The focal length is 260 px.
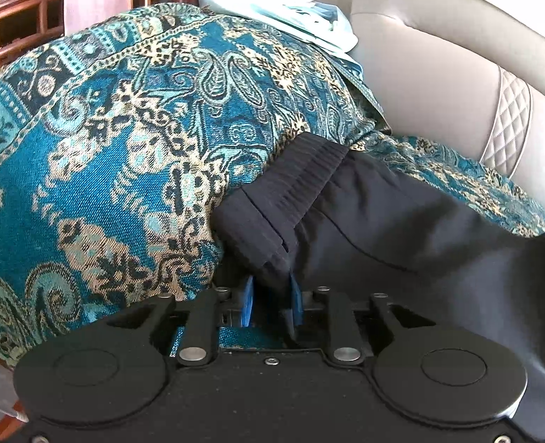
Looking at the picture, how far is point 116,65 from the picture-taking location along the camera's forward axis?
0.126 m

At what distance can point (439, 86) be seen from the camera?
36.8cm

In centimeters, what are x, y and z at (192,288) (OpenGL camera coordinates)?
(-4.7, -4.0, -14.8)

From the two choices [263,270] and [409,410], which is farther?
[263,270]

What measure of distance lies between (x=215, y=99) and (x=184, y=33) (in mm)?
95

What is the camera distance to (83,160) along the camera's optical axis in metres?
0.106

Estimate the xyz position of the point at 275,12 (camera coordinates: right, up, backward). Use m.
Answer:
(0.005, 0.351, -0.337)

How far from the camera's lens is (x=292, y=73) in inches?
10.78

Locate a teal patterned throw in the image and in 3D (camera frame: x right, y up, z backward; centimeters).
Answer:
(125, 140), at (-8.2, 4.4, -12.4)

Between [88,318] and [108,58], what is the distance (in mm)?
155

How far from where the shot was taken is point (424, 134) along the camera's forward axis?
1.366 feet

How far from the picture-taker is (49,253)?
0.087 m

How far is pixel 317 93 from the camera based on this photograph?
0.985ft

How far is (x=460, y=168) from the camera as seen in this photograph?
0.375 metres

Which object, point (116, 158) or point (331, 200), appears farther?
point (331, 200)

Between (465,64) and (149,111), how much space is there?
0.537 metres

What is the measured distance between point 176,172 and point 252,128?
8.1 cm

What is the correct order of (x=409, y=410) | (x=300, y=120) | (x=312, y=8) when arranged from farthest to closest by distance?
(x=312, y=8), (x=300, y=120), (x=409, y=410)
